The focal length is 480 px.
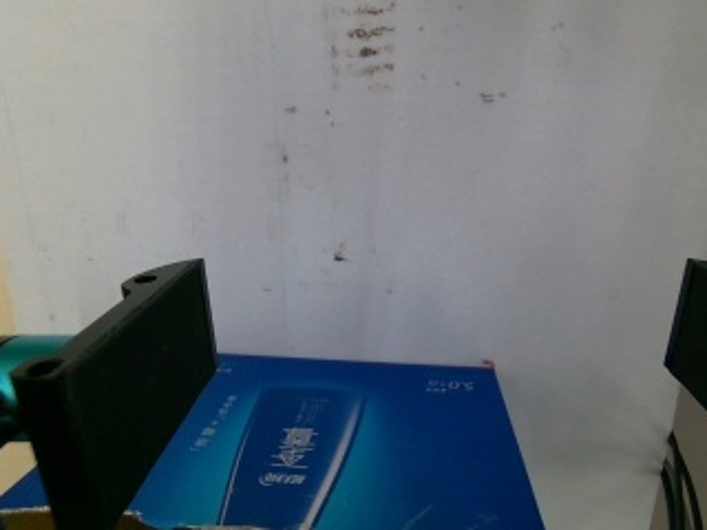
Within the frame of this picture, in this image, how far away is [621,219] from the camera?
309 mm

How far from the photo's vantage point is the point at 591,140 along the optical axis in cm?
29.8

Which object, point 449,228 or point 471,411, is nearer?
point 471,411

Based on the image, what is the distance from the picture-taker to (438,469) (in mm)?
244

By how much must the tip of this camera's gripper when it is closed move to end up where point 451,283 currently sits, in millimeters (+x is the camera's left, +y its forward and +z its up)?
(-50, 226, -11)

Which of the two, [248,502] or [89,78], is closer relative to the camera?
[248,502]

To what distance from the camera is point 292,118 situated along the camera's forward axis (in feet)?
1.041

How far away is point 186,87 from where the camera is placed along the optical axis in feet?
1.050

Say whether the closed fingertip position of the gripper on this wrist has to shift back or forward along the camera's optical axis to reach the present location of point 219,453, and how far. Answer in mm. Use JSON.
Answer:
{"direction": "forward", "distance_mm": 146}

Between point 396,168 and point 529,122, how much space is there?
0.091m

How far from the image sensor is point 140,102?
0.326 meters

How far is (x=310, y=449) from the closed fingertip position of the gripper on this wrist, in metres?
0.183

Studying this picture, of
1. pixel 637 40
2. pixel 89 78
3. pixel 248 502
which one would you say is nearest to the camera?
pixel 248 502

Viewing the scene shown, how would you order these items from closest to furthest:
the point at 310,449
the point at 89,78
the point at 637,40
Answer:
the point at 310,449, the point at 637,40, the point at 89,78

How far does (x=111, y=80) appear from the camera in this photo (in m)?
0.325

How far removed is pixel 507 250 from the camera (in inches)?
12.78

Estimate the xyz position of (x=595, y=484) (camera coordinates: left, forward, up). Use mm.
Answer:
(-195, 368, -178)

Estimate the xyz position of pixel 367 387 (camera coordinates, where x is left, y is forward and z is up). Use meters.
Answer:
(-0.010, 0.323, -0.082)

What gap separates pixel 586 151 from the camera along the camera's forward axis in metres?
0.300

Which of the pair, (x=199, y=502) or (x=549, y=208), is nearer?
(x=199, y=502)

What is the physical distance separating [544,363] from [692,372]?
274 mm

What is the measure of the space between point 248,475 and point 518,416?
0.215m

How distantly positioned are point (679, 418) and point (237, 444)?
0.337 metres

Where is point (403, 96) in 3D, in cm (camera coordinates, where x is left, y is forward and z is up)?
(-3.2, 30.5, 10.8)

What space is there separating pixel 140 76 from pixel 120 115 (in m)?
0.030

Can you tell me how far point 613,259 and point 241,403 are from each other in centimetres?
26.4

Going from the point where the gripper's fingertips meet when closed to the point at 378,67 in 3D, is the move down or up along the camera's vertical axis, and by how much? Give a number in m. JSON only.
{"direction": "up", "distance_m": 0.127}
